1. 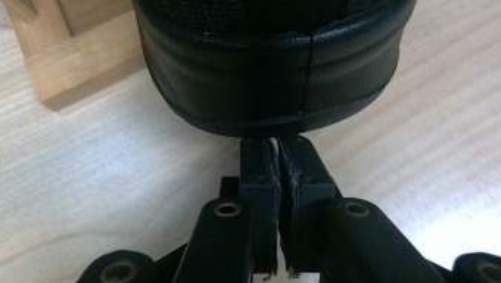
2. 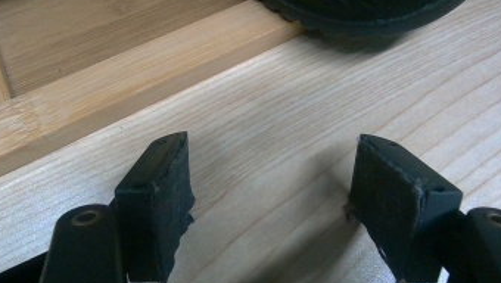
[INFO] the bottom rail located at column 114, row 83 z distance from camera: 0.113 meters
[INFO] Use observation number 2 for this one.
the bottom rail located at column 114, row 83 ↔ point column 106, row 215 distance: 0.065 meters
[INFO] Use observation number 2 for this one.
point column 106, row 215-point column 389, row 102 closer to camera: point column 106, row 215
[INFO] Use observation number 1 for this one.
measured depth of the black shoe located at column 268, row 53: 0.061 meters
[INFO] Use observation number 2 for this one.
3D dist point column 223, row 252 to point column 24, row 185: 0.072 meters
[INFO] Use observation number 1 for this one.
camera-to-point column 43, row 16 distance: 0.129 meters
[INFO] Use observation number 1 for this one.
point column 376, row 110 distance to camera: 0.126 meters
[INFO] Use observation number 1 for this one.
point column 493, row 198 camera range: 0.115 meters
